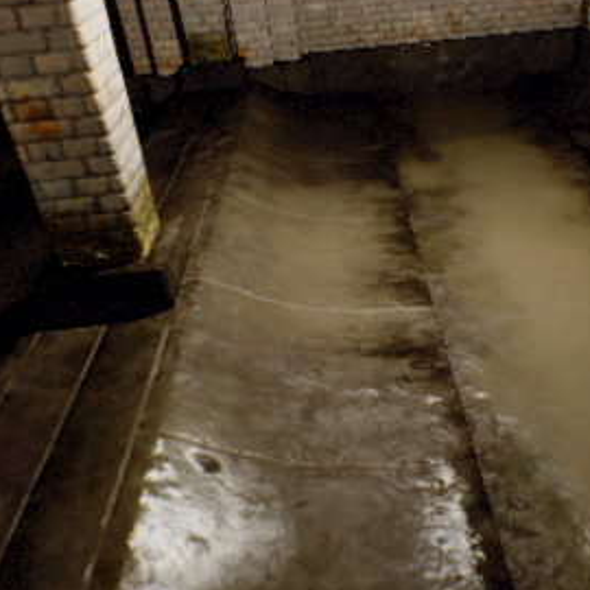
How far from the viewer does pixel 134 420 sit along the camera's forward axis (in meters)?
2.90

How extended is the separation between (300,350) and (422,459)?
3.15ft

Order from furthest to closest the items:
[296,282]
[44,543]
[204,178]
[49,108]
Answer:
[204,178] > [296,282] > [49,108] > [44,543]

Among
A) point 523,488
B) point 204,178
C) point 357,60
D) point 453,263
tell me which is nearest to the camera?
point 523,488

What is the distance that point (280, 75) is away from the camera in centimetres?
769

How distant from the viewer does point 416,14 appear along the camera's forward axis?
7816mm

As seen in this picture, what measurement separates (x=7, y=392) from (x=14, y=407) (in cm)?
14

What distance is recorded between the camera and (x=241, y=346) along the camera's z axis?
11.5 feet

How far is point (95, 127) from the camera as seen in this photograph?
3293mm

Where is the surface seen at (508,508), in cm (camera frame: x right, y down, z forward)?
(89, 89, 279)

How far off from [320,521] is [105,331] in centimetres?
151

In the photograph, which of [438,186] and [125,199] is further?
[438,186]

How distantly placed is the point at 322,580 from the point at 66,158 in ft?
7.18

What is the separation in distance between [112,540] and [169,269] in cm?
159

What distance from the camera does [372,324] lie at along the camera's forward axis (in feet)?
12.7

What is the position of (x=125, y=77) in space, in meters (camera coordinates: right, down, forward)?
(-1.80, -2.35, 8.01)

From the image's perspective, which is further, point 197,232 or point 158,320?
point 197,232

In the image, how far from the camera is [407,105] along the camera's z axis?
7.92 metres

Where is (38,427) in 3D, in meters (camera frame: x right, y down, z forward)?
(-1.02, 0.54, 2.96)

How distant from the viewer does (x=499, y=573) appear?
7.84ft

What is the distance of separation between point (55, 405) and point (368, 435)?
1.33 m

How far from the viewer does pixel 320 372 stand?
347 cm

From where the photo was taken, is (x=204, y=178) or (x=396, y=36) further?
(x=396, y=36)
